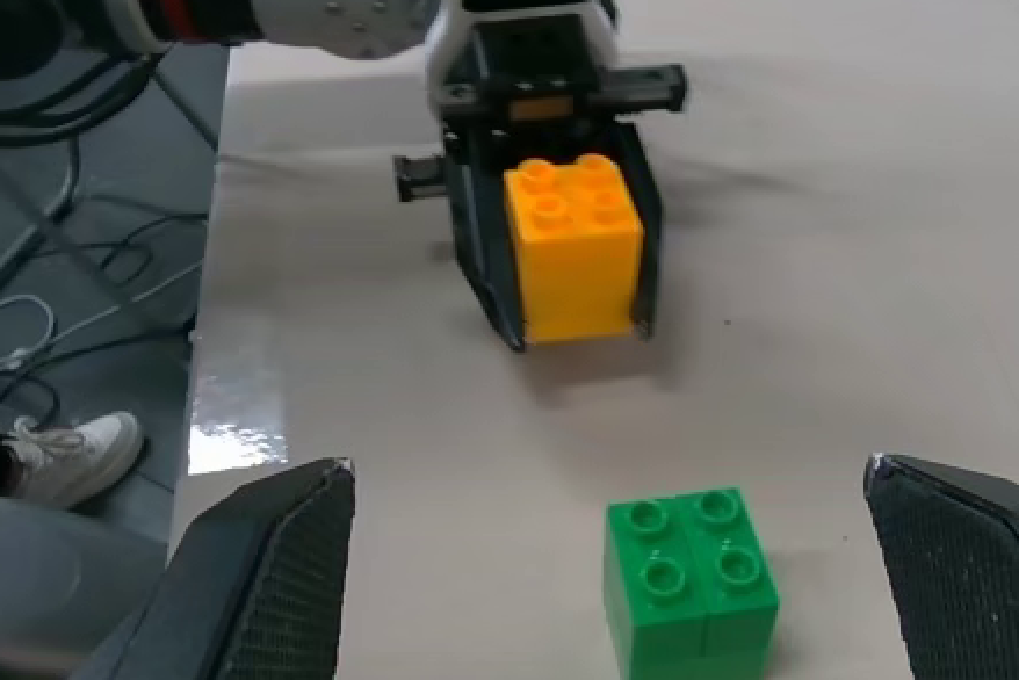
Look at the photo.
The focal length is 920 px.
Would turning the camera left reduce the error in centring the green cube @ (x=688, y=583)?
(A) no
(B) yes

(A)

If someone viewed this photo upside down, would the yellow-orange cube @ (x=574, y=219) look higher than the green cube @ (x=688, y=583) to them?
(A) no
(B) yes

(A)

